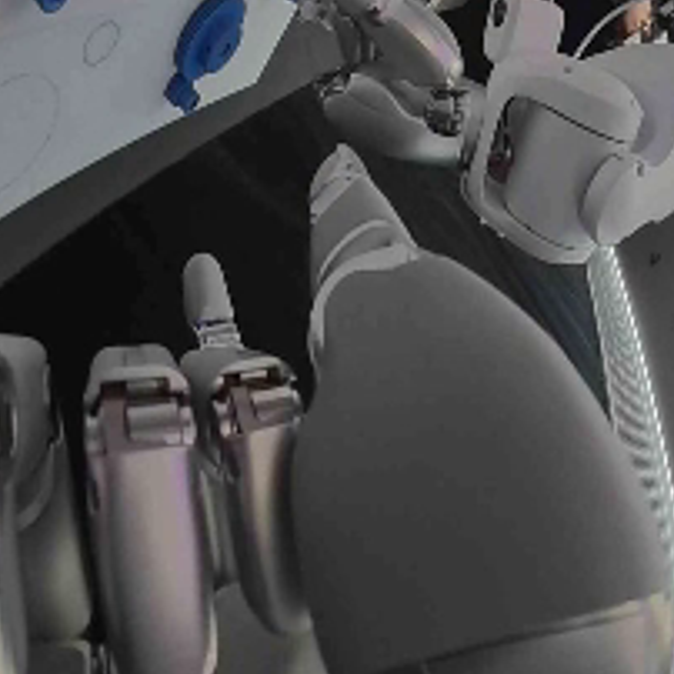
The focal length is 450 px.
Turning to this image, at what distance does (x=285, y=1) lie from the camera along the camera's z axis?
354 millimetres

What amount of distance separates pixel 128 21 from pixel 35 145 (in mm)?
73

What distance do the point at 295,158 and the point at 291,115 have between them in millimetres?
124

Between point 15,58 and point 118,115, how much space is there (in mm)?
111

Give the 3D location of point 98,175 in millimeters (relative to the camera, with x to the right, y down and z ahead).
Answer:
(-177, -94, 295)

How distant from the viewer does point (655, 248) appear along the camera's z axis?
7.391ft

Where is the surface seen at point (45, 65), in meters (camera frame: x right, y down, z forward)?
(-0.137, -0.100, 0.168)

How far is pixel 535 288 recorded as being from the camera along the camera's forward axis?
75.79 inches

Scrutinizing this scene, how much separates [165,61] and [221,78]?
106 mm

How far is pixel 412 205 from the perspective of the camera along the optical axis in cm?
140.6

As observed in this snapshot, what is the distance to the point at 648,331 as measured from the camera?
2.00 m

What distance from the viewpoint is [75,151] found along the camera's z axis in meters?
0.24

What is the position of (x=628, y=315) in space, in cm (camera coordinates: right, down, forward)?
(161.4, -7.8, 217.3)

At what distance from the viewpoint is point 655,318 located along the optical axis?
6.541ft

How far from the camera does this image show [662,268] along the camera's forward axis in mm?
2123

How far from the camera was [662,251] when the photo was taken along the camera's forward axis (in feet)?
7.17
